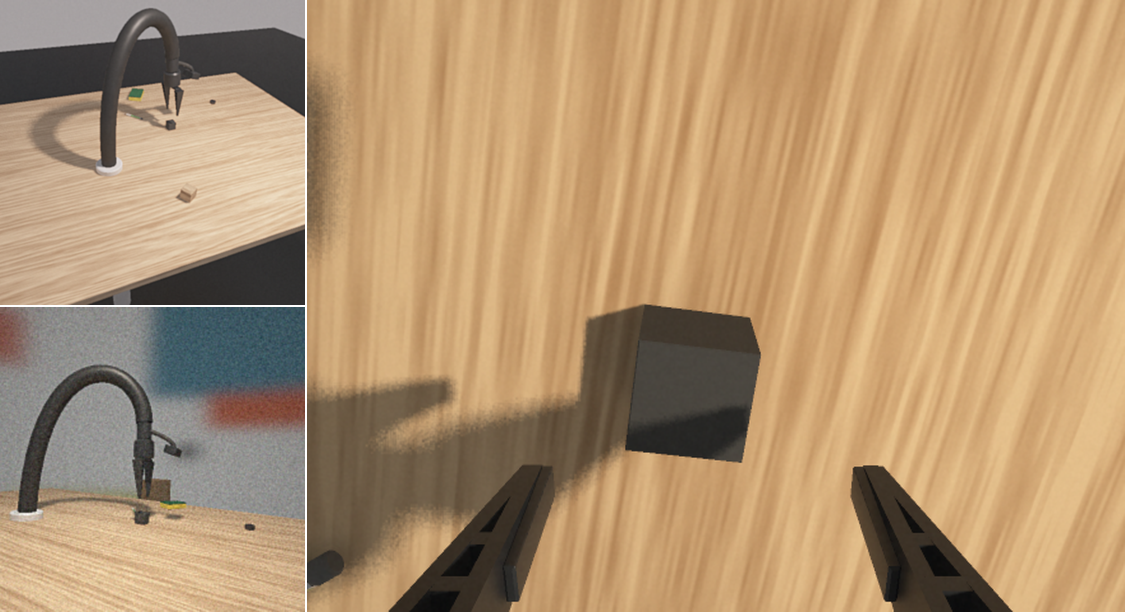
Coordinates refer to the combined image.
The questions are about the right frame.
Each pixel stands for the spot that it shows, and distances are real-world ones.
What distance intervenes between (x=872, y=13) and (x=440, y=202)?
0.437 ft

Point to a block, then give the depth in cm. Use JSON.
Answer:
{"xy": [694, 383], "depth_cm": 18.6}

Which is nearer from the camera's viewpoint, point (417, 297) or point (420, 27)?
point (420, 27)

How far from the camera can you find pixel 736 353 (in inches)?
7.23

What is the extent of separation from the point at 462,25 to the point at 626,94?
47 mm

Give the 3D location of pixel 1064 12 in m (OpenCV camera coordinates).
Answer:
(0.097, -0.082, 0.193)

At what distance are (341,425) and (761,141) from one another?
0.159 m

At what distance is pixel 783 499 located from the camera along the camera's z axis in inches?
9.26

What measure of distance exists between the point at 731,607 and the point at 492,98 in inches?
7.36

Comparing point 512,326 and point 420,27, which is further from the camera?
point 512,326

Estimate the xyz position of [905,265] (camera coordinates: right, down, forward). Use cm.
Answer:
(5.8, -1.3, 21.3)

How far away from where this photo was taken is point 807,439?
0.751 feet

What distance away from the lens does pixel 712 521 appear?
9.31 inches

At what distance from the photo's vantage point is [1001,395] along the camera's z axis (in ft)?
0.746

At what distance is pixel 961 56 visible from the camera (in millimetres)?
195

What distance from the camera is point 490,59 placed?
0.190 meters

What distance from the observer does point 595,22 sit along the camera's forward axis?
188 millimetres
